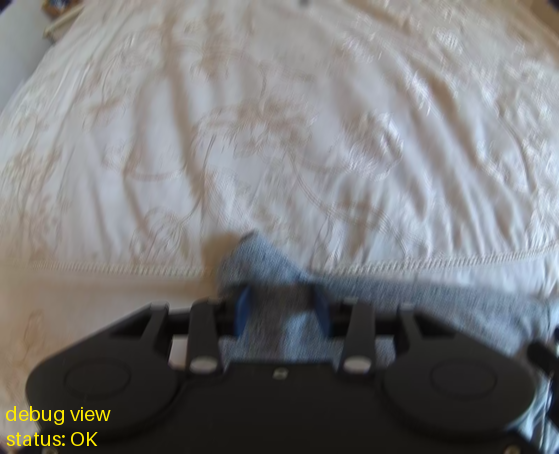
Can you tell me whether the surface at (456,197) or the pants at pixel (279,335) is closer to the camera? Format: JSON {"value": "pants at pixel (279,335)"}
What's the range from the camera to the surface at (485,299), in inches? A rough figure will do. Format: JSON {"value_in": 6}
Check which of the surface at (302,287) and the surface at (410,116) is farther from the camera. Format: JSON {"value": "surface at (410,116)"}
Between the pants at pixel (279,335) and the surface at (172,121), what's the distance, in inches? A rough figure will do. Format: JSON {"value_in": 8}
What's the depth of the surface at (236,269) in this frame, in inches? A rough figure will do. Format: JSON {"value_in": 6}
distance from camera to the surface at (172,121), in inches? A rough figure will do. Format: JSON {"value_in": 8}
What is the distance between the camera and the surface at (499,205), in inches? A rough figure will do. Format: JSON {"value_in": 7}
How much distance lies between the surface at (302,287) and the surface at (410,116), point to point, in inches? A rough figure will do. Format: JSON {"value_in": 7}
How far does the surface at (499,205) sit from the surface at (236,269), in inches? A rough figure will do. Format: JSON {"value_in": 9}
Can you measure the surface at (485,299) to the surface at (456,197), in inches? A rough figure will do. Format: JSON {"value_in": 4}
